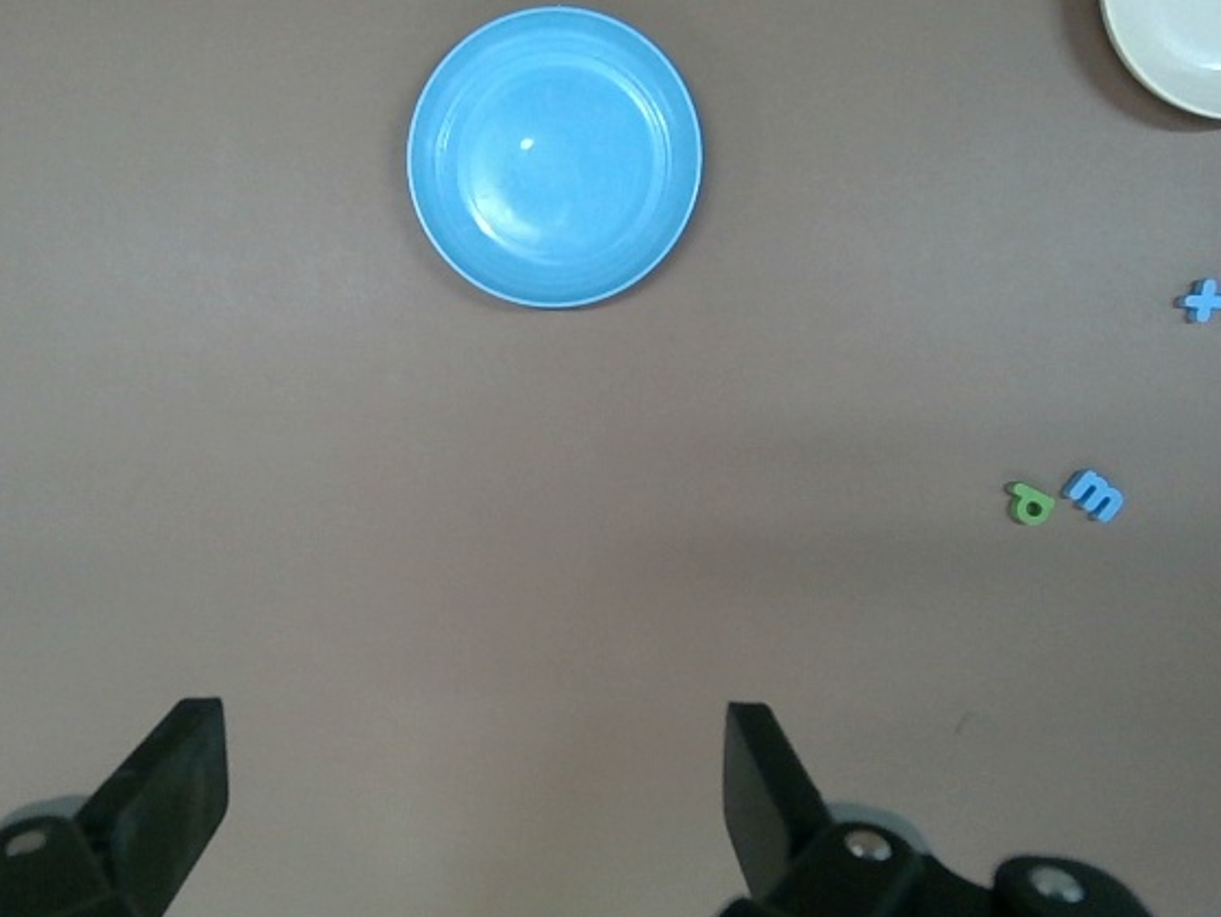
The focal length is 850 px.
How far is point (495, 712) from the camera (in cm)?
64.2
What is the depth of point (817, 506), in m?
0.62
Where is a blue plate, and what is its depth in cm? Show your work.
Position in the image: (556, 130)
Edges: (450, 262), (660, 51)
Span in the image = √((660 - 450)² + (262 - 51)²) = 298 px
Real span ≈ 19.8 cm
Distance = focal length · real span / span in the image = 850 · 19.8 / 298 = 56.5 cm
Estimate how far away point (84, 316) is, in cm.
61.6
